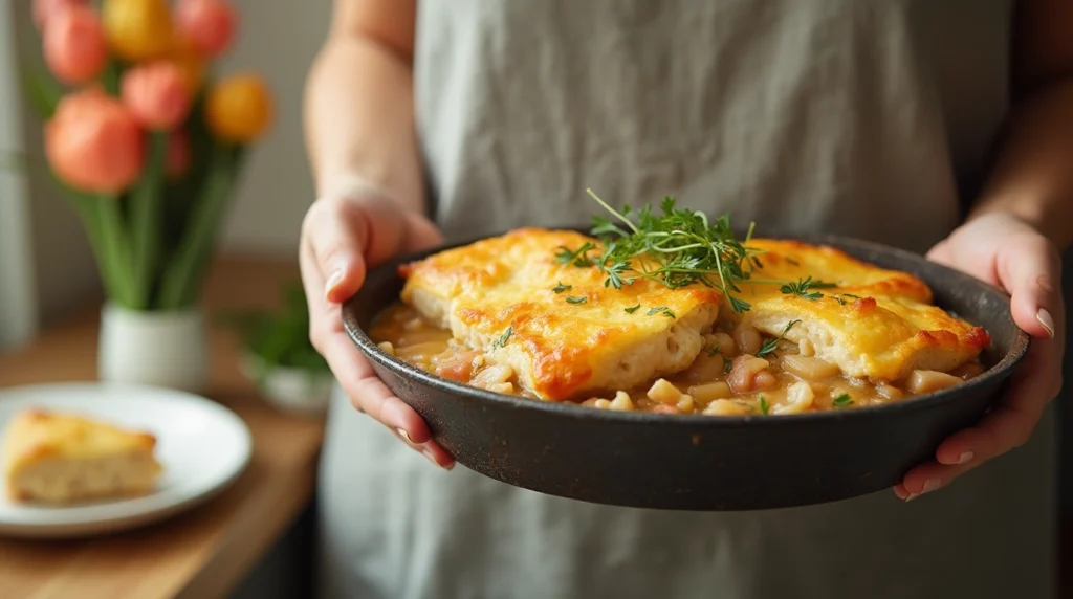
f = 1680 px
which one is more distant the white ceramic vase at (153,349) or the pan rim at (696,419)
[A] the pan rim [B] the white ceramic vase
[B] the white ceramic vase
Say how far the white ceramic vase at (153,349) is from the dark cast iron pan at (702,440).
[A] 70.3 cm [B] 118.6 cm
[A] 70.3 cm
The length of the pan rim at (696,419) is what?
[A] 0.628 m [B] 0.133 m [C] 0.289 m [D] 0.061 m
[C] 0.289 m
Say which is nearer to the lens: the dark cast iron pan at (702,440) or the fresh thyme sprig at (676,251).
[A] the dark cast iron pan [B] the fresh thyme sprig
[A] the dark cast iron pan
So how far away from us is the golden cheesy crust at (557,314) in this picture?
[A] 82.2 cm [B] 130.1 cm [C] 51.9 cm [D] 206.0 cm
[A] 82.2 cm
